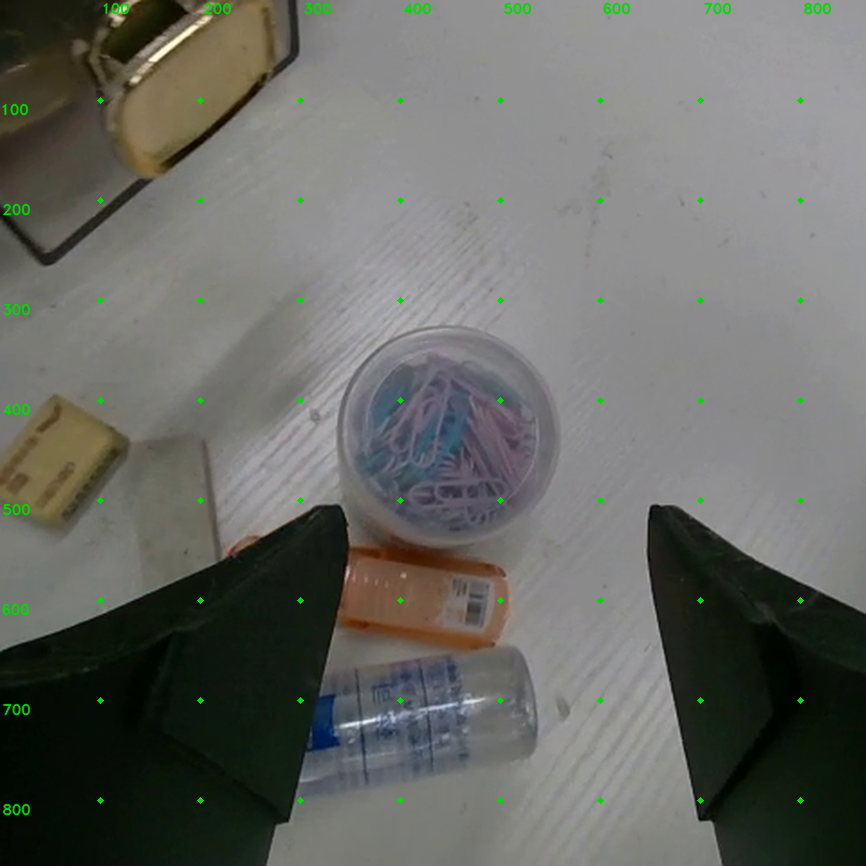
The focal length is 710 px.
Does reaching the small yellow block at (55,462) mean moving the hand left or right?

left

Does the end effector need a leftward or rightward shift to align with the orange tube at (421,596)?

left

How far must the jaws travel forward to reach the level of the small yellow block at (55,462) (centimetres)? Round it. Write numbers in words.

four centimetres

